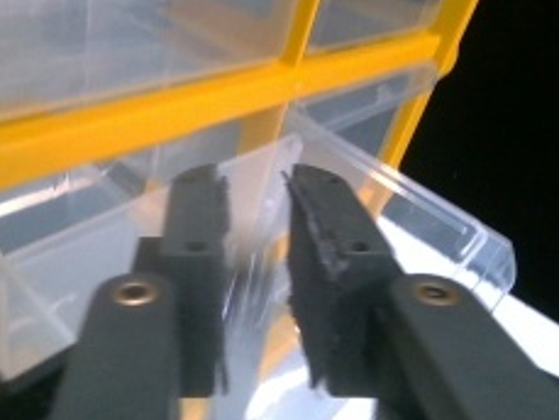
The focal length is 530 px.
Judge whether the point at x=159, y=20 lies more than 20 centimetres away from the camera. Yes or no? No.
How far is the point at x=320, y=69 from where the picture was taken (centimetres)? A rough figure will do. 20 centimetres.
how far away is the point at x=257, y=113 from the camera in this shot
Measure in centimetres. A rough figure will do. 18 centimetres.
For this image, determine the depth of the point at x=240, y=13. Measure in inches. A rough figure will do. 6 inches.
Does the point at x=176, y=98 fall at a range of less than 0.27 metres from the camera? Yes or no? Yes.
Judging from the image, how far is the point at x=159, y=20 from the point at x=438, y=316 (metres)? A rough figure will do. 0.10 metres.
